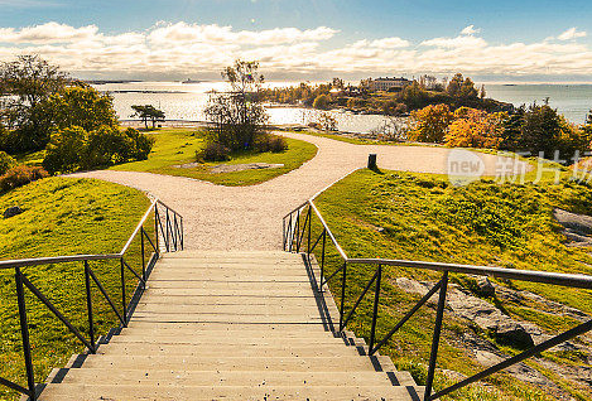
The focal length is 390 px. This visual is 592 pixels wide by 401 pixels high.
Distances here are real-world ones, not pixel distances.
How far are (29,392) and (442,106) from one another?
180 ft

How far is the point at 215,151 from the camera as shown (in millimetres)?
24658

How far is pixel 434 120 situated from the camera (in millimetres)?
51915

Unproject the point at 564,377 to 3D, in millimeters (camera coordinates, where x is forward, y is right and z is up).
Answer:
(7218, 3975, -2667)

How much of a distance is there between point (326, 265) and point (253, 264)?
5.87 feet

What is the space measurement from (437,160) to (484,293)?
15.0 m

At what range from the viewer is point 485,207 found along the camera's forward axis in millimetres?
16082

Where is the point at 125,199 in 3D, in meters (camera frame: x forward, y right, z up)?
(13.33, -6.19, 0.01)

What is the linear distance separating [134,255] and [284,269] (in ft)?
12.0

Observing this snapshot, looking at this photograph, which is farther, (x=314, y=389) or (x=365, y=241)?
(x=365, y=241)

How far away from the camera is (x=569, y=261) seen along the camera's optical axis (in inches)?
541

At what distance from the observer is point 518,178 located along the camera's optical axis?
1989 centimetres

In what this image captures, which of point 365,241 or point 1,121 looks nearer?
point 365,241

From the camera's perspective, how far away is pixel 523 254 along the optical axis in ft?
45.1

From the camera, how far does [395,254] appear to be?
10877 millimetres

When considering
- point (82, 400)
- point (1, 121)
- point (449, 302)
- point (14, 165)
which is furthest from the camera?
point (1, 121)

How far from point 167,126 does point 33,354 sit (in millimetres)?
54083

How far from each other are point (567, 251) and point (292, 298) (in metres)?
11.4

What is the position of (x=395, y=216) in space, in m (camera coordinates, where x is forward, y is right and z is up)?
(13.86, 3.07, -0.45)

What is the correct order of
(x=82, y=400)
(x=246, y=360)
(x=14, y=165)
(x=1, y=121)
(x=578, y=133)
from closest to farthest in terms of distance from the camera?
(x=82, y=400)
(x=246, y=360)
(x=14, y=165)
(x=1, y=121)
(x=578, y=133)

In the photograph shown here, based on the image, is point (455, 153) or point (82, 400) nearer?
point (82, 400)

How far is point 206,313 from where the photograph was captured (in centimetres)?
593

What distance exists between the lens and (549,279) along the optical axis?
8.21 feet
